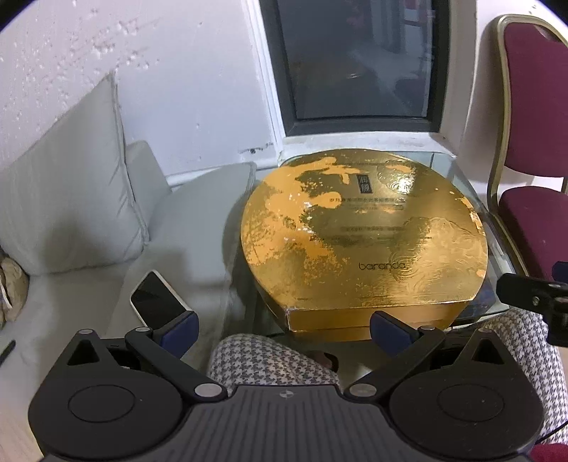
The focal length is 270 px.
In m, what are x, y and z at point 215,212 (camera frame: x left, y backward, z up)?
(0.146, -0.520, 0.076)

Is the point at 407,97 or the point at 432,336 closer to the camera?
the point at 432,336

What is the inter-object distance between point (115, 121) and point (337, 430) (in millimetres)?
681

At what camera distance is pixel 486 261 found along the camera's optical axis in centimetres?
27.9

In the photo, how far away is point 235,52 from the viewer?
0.441m

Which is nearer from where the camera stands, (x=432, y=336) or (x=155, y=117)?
(x=432, y=336)

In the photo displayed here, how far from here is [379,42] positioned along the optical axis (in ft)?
1.625

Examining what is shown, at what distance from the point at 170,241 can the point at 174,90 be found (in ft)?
1.203

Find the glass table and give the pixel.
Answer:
[458, 170]

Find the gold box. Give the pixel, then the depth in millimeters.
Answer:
(362, 234), 328 millimeters

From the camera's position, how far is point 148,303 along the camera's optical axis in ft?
1.361

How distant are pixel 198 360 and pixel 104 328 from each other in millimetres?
321

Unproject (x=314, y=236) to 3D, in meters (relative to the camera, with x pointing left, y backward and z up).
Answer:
(-0.035, -0.334, 0.017)

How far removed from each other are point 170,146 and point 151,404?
0.733 meters

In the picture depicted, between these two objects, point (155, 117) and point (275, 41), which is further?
point (155, 117)

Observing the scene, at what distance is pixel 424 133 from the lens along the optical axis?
66.8 cm

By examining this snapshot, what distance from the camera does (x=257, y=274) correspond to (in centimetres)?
30.7

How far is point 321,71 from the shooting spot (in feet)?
1.907

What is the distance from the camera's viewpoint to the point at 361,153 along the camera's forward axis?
448 millimetres
